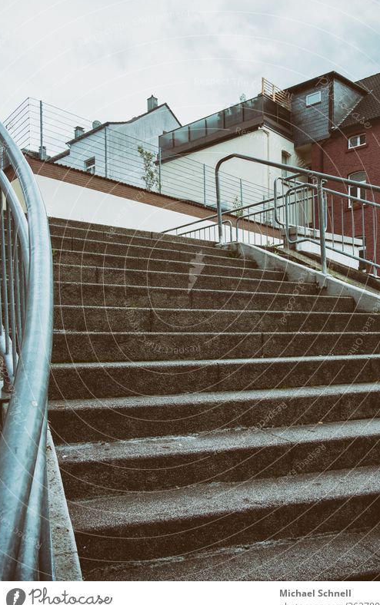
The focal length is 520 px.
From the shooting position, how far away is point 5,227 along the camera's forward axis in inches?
108

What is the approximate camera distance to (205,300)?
13.4ft

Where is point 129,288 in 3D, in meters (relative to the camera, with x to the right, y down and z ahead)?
(-0.43, -0.10, 3.68)

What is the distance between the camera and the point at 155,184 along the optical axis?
15324 mm

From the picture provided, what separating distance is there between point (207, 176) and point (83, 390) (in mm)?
14942

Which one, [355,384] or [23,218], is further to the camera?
[355,384]

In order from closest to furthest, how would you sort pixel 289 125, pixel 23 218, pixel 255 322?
1. pixel 23 218
2. pixel 255 322
3. pixel 289 125

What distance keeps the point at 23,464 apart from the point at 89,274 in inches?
109

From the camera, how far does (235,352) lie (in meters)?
3.38

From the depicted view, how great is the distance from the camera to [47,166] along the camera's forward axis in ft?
29.5

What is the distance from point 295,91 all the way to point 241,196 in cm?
817

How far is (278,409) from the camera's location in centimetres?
272

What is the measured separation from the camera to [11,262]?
2180 millimetres

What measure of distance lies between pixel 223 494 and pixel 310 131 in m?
20.2

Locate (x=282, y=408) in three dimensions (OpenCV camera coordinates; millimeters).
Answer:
(489, 562, 2724)

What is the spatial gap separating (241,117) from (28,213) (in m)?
18.4

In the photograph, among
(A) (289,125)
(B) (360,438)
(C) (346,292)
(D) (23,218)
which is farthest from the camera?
(A) (289,125)

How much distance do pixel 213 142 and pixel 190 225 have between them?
8781mm

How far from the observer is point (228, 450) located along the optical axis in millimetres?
2284

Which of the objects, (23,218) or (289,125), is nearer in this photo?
(23,218)

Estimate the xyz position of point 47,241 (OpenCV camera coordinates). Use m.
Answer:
(-0.50, -0.22, 1.82)

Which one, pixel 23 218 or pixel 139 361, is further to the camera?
pixel 139 361

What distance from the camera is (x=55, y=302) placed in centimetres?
336
